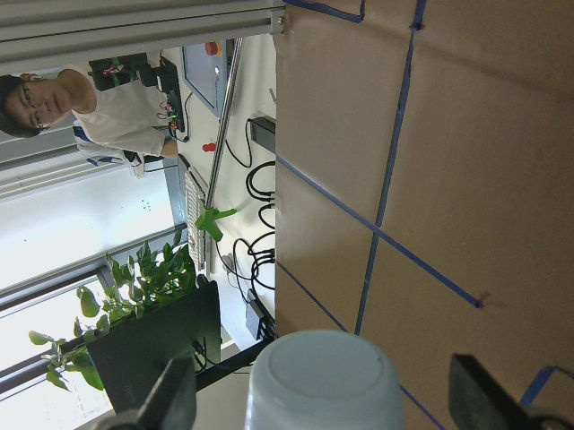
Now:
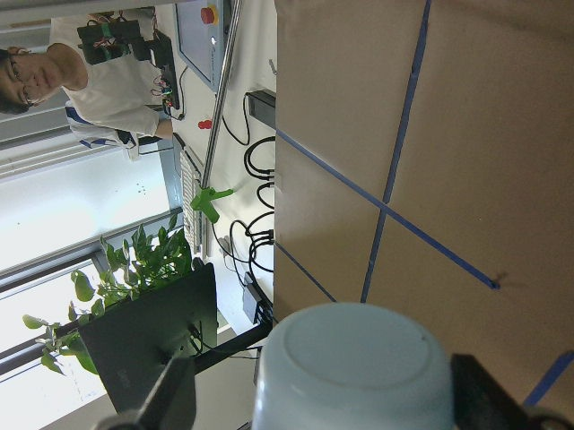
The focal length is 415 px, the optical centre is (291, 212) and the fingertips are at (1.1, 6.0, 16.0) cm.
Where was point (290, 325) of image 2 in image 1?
[274, 348]
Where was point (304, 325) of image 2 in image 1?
[285, 349]
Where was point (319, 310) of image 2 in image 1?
[298, 336]
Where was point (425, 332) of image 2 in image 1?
[381, 354]
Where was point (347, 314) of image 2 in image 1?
[321, 340]
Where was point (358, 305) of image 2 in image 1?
[331, 331]
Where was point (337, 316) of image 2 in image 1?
[313, 342]
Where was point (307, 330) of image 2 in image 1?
[287, 353]
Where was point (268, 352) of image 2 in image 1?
[256, 371]
